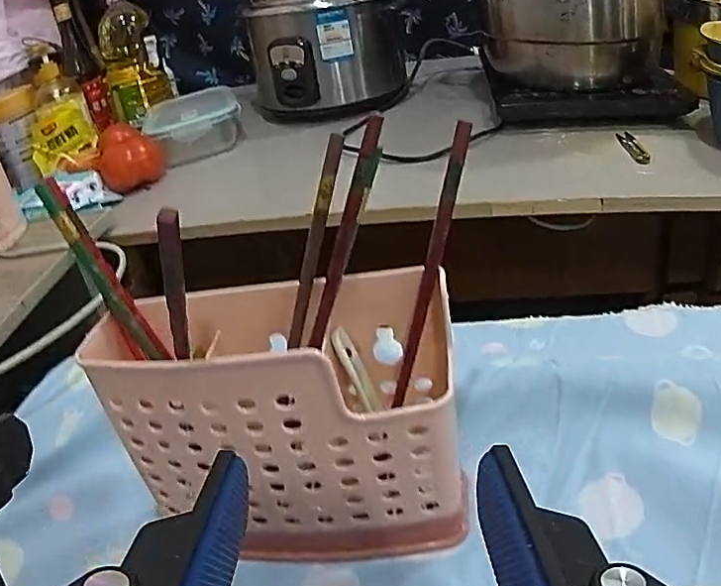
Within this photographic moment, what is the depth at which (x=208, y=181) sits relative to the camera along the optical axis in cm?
79.4

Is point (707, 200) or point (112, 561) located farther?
point (707, 200)

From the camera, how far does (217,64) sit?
122.5 centimetres

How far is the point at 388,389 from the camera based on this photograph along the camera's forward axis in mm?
332

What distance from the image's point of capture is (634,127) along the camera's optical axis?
73.9 centimetres

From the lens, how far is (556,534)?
0.285ft

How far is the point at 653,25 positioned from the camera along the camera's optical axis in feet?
2.305

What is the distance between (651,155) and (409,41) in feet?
2.054

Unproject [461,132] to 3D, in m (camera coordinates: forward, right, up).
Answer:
(0.285, 0.048, 0.077)

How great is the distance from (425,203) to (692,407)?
1.186 feet

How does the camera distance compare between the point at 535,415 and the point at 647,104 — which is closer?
the point at 535,415

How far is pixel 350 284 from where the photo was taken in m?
0.310

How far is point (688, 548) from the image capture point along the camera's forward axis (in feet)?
0.925

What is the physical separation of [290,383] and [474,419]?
6.41 inches

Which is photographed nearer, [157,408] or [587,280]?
[157,408]

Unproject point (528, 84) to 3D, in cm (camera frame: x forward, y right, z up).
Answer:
(77.6, 22.6, 28.2)

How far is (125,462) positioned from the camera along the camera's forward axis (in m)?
0.419

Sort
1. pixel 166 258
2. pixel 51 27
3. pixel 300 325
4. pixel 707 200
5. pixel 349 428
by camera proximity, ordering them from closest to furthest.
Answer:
pixel 166 258, pixel 349 428, pixel 300 325, pixel 707 200, pixel 51 27

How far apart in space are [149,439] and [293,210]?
0.399m

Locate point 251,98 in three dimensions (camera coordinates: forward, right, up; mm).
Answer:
(1139, -212, 377)

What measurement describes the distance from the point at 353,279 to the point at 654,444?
0.213m

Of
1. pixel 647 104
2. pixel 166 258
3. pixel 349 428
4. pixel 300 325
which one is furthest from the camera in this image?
pixel 647 104

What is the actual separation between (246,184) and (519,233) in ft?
1.130
